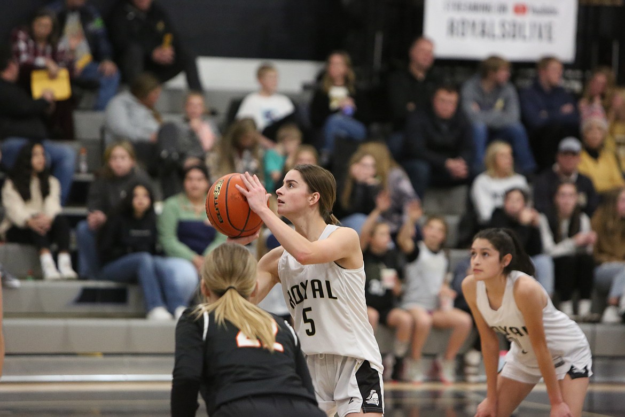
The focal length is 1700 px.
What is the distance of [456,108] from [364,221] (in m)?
3.31

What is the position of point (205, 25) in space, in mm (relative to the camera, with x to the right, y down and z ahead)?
(-1361, -2330, 21719)

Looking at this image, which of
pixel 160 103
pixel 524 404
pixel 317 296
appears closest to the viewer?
pixel 317 296

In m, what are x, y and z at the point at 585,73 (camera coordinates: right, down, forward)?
(3.52, -1.74, 21.89)

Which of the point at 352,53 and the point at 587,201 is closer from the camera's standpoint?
the point at 587,201

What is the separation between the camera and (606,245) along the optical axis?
55.4 feet

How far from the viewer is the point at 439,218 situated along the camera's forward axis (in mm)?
15836

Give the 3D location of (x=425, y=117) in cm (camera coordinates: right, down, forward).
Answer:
(120, -97, 1811)

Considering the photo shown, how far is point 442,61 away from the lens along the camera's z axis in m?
20.7

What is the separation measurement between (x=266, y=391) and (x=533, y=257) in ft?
35.0

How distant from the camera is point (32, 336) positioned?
549 inches

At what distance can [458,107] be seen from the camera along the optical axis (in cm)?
1841

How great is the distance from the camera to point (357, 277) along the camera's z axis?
745cm

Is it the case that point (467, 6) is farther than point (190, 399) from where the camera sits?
Yes

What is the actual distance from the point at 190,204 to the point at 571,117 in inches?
242

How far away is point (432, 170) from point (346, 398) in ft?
36.6

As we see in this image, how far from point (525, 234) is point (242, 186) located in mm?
8967

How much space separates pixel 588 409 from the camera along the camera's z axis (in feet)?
43.3

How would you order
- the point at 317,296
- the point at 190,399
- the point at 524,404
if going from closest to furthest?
the point at 190,399 < the point at 317,296 < the point at 524,404

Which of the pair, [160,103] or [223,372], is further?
[160,103]

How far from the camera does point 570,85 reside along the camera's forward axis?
21.7 metres

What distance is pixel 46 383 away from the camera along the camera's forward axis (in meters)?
13.4

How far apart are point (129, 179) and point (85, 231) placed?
2.27 feet
